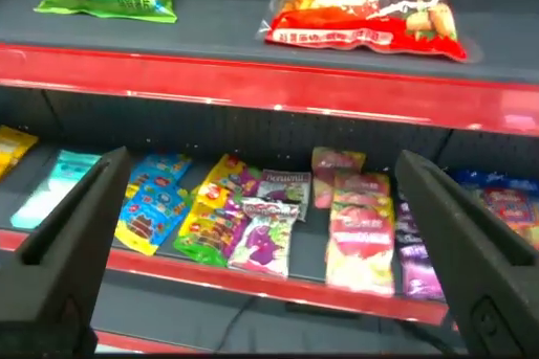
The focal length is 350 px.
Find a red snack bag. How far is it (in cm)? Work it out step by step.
Pixel: (365, 18)
Opposite edges: (273, 6), (455, 22)
Size in pixels = √((455 − 273)² + (22 − 6)²) = 183 px
Physical size ≈ 16.0 cm
Depth = focal length × physical size / size in pixels = 350 × 16.0 / 183 = 30.6 cm
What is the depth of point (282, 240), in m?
0.629
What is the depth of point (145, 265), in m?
0.650
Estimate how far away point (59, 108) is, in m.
0.800
